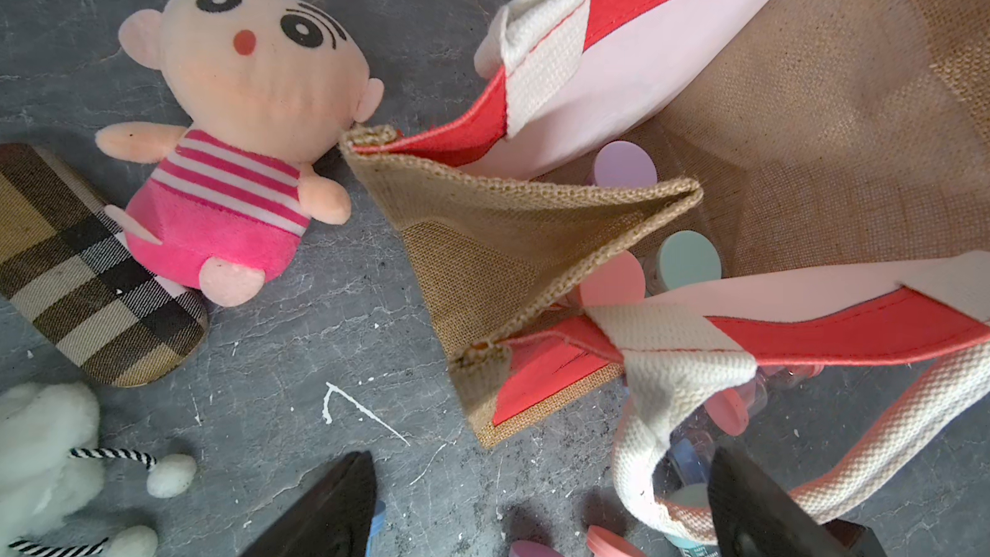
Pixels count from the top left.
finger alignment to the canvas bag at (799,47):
Right: 0.142 metres and up: 0.075 metres.
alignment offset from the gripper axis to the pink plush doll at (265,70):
Left: 0.155 metres and up: 0.064 metres.
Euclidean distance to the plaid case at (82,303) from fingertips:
0.292 metres.
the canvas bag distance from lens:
0.230 metres.
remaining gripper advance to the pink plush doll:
0.186 metres.
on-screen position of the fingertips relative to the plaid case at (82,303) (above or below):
Below.
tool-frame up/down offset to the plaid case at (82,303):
Down: 0.045 metres.
